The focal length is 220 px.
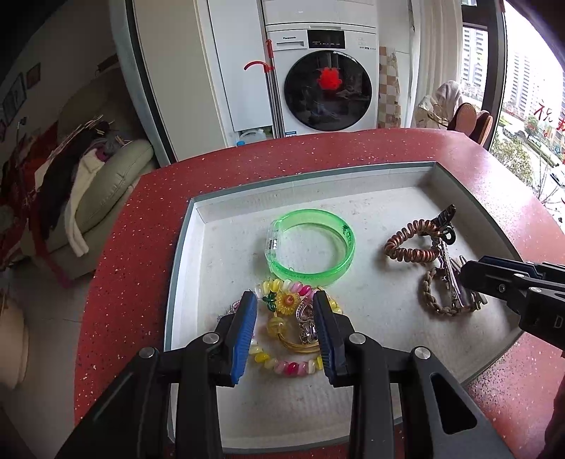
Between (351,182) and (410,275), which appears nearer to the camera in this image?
(410,275)

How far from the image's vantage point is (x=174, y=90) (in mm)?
647

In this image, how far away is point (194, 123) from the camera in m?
0.782

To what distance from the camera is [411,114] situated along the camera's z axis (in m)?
1.141

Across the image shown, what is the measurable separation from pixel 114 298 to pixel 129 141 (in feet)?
3.286

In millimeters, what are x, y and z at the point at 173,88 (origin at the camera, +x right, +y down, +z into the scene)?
(-456, -623, 641)

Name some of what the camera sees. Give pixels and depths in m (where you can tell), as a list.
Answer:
- pastel beaded bracelet [282, 365]
- white shallow tray [317, 180]: 0.211 m

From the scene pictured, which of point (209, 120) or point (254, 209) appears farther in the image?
point (209, 120)

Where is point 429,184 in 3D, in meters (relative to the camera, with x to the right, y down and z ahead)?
(0.185, -0.073, 0.228)

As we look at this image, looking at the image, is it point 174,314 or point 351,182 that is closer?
point 174,314

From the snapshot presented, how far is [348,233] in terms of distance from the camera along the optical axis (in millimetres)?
174

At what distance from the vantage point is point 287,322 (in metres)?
0.139

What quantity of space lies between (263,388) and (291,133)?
49.29 inches

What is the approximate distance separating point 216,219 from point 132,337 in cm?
14.9

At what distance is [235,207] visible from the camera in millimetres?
218

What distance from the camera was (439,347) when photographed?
0.114 m

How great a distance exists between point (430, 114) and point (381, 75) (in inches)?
17.74

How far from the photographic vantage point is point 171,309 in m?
0.127
